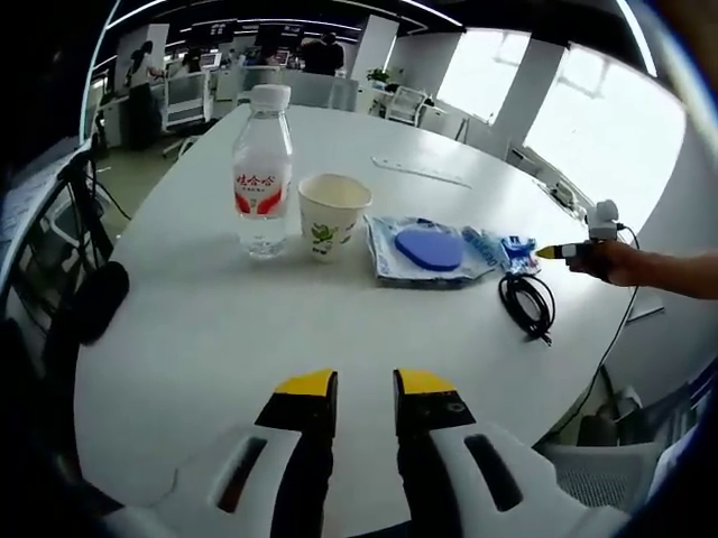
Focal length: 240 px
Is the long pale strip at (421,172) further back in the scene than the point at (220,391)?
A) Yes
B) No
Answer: A
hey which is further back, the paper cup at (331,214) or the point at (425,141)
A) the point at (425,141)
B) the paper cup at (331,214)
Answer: A
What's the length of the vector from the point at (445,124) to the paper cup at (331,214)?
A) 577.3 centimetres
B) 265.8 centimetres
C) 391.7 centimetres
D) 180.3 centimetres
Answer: C
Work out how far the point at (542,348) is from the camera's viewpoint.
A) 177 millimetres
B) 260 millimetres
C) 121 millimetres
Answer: B
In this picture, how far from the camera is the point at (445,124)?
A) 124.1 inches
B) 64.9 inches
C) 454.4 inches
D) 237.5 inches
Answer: A
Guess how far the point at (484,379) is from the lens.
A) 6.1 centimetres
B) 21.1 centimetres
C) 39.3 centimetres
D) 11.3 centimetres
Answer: B
